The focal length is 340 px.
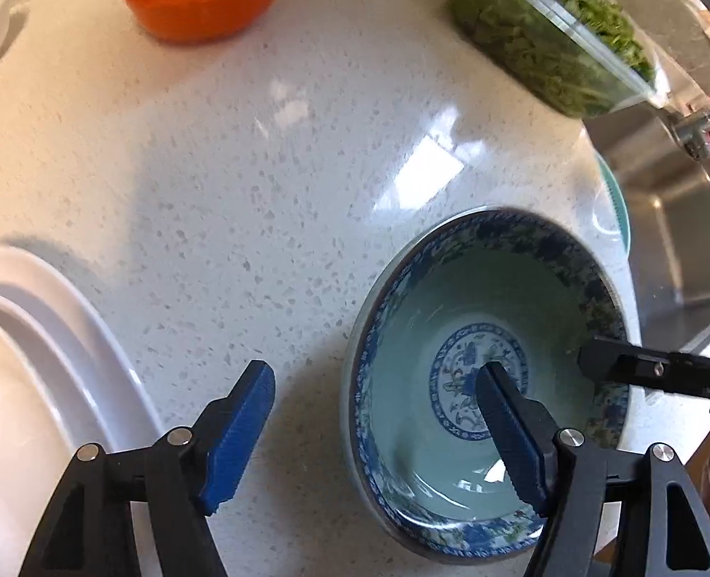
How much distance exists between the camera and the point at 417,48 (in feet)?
0.674

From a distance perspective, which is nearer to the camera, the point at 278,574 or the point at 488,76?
the point at 278,574

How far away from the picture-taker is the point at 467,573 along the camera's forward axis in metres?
0.147

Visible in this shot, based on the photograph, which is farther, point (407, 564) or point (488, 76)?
point (488, 76)

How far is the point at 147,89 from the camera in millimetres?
147

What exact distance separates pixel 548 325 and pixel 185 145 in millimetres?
198

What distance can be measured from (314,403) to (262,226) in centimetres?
8.3

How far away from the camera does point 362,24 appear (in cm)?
19.7

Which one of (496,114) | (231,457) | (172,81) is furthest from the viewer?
(496,114)

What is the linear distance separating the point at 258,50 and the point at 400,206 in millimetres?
133

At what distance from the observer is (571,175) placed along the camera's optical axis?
0.737 feet

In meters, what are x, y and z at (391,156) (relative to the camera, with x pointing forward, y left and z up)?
(0.182, -0.020, 0.073)

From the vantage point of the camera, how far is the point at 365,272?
16.3 cm

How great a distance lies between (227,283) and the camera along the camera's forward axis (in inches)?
5.68

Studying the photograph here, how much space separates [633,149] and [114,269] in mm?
877

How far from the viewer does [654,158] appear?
1.716 feet

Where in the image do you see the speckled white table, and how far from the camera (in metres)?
[251,187], 0.156 metres

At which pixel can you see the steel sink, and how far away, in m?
[658,210], 0.652 m

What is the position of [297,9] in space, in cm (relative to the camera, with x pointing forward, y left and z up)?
(18.6, 4.5, 19.7)

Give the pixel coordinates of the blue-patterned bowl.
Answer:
(446,376)
